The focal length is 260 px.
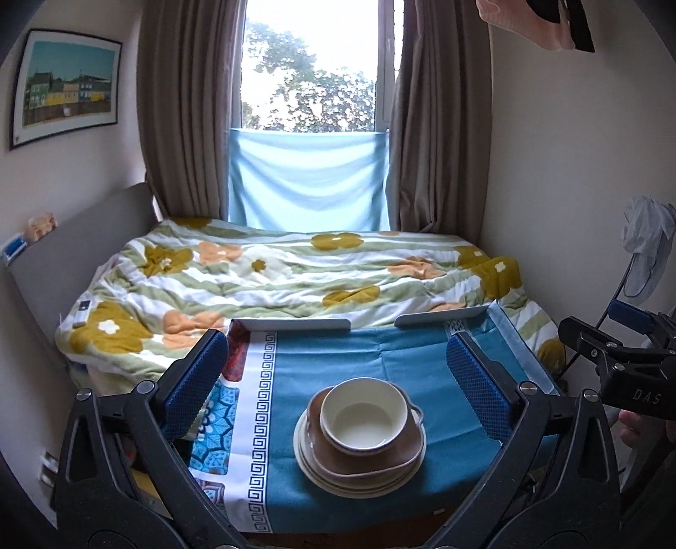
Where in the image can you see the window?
(313,68)

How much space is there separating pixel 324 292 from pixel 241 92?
1441 mm

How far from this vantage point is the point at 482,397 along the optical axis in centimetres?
8.1

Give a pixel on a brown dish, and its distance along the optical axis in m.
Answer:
(372, 458), 0.252 m

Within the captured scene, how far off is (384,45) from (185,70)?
1.370 m

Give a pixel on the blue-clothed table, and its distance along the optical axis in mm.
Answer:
(380,355), 513 mm

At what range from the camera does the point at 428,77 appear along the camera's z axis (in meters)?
1.253

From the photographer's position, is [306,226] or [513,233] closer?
[513,233]

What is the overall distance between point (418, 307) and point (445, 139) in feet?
3.596

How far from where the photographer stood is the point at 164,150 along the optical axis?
1.241 m

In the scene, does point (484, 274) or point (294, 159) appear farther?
point (294, 159)

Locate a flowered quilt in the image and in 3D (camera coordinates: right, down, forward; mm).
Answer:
(296,275), at (-179, 66, 1101)

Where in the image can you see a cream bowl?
(363,416)

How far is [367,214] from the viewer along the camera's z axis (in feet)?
5.558

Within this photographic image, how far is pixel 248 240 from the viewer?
4.495ft

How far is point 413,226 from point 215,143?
133.3 centimetres

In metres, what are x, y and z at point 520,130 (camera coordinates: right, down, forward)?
(1.051, -0.745, 1.097)

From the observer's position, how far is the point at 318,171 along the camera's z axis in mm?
1527

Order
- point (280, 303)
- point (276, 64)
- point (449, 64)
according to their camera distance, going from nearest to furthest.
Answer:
point (280, 303), point (449, 64), point (276, 64)

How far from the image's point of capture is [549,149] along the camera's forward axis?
0.907m

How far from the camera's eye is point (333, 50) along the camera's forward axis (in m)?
1.386

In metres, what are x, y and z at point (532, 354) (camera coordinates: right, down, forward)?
(0.413, 0.201, 0.412)
